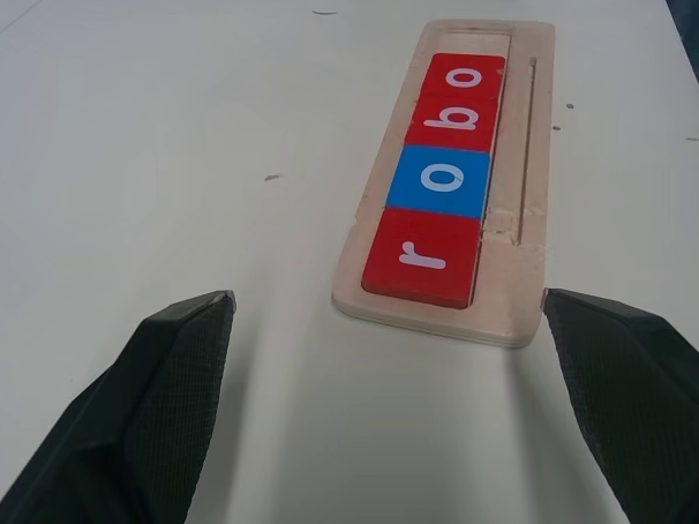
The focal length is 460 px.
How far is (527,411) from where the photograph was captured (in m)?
0.112

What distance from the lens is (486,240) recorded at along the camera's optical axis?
0.138m

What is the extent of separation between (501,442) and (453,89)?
135 mm

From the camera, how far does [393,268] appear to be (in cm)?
13.0

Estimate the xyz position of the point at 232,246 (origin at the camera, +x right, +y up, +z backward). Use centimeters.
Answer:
(-4.0, 0.5, -15.5)

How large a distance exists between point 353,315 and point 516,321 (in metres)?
0.045

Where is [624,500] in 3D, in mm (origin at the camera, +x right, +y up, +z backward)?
(46, -40, -75)

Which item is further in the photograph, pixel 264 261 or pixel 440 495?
pixel 264 261

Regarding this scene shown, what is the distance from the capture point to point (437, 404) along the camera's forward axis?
0.380 feet

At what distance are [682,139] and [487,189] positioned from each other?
8.3 centimetres

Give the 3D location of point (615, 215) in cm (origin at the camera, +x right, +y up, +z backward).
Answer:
(8.7, 1.5, -14.7)

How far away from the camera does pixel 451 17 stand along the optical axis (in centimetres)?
23.5

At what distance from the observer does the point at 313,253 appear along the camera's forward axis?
15.0 centimetres

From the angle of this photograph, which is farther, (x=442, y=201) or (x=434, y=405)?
(x=442, y=201)

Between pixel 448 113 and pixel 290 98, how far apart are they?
7.4 cm

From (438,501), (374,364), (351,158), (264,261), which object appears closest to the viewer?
(438,501)

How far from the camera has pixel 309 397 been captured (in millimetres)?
120

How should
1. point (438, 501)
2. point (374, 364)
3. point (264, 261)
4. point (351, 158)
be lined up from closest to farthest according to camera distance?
1. point (438, 501)
2. point (374, 364)
3. point (264, 261)
4. point (351, 158)

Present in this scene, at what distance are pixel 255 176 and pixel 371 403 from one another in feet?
0.328

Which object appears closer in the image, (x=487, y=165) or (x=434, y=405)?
(x=434, y=405)

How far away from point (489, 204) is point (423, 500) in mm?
89

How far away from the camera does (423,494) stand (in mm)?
104

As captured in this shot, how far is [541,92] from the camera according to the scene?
18.3 centimetres
